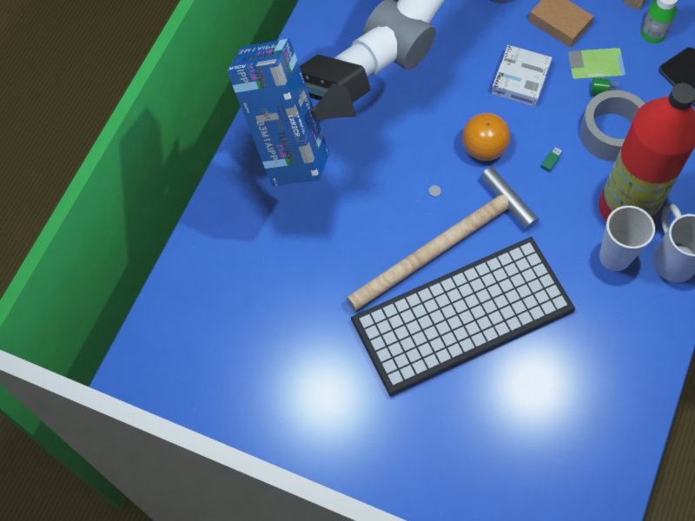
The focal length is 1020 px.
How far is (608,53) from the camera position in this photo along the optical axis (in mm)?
1675

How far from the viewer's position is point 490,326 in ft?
4.823

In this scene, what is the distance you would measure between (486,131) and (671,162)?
30.0 centimetres

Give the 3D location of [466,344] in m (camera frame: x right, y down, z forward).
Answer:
(0.171, 0.120, 1.457)

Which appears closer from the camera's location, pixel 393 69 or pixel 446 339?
pixel 446 339

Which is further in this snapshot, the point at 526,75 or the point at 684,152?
the point at 526,75

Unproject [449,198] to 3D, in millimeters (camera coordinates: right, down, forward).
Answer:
(158, -96, 1573)

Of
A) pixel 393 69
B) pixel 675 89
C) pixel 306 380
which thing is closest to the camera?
pixel 675 89

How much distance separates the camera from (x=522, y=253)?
151.3cm

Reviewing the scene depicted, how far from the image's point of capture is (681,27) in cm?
169.4

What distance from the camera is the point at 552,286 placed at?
58.68 inches

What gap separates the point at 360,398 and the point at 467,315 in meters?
0.196

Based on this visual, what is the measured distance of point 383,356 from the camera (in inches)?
57.18

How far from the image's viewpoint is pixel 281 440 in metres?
1.423

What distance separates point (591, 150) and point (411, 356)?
0.447 metres

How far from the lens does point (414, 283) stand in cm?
151.6

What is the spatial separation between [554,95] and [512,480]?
63.3 cm

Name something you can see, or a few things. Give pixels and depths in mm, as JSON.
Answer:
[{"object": "box", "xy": [521, 75], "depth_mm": 1632}, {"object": "bottle", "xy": [651, 154], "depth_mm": 1340}]
